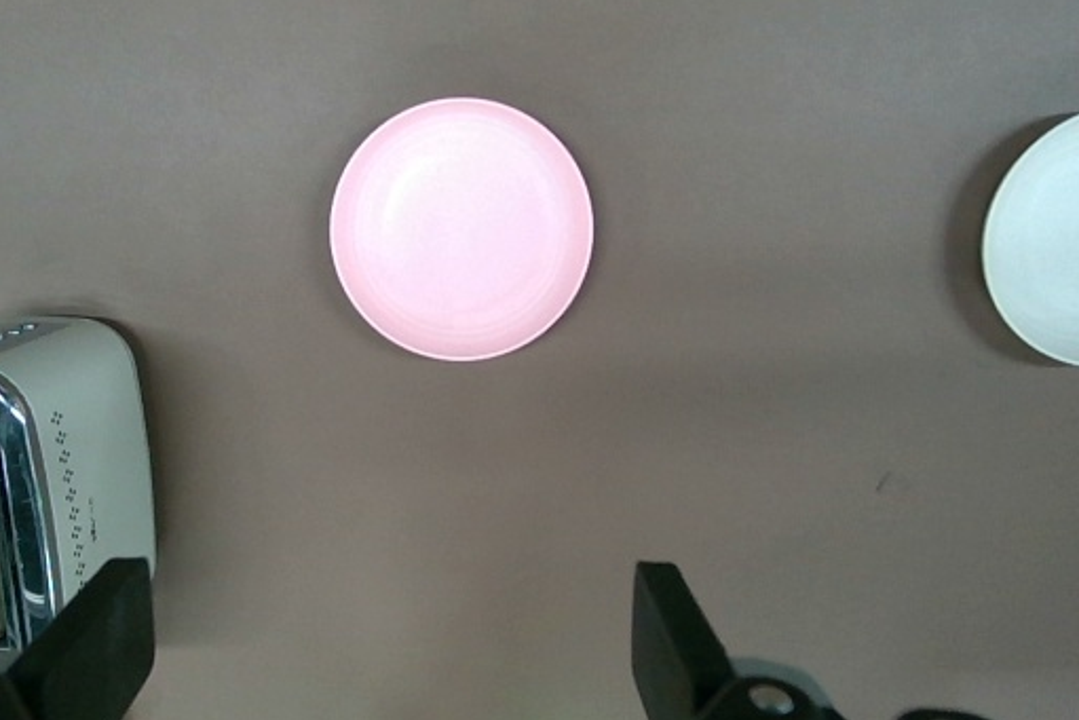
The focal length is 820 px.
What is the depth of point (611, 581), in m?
0.68
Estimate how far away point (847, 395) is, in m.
0.65
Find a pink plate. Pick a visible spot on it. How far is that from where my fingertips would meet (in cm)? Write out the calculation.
Where the fingertips would meet: pixel (392, 612), depth ~ 16.4 cm
Pink plate: pixel (463, 207), depth ~ 63.5 cm
Ahead = object depth - fingertip depth = 63.5 - 16.4 = 47.1 cm
Right of the fingertips ~ 2.6 cm
Down from the fingertips ~ -13.6 cm
Distance = sqrt(ahead**2 + right**2 + down**2) = sqrt(47.1**2 + 2.6**2 + (-13.6)**2) = 49.1 cm
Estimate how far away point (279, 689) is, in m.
0.71
